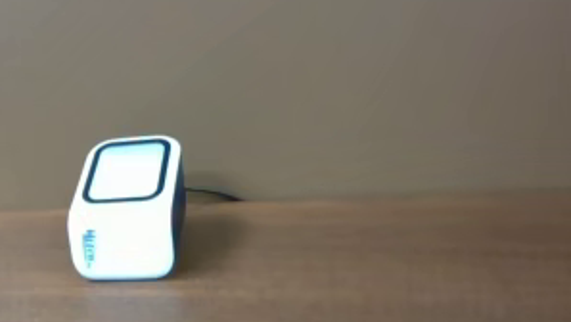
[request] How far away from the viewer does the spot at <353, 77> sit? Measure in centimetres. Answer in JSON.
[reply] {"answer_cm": 60.3}
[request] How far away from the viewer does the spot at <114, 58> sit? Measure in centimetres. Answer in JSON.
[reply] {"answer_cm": 60.5}
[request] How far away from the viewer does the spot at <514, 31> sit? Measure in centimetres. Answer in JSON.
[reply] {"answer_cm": 58.5}
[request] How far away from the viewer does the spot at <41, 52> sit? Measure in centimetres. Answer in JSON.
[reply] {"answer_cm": 60.5}
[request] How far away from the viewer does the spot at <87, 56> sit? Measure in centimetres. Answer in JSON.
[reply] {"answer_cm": 60.5}
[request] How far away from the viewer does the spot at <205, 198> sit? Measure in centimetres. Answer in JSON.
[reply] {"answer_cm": 65.0}
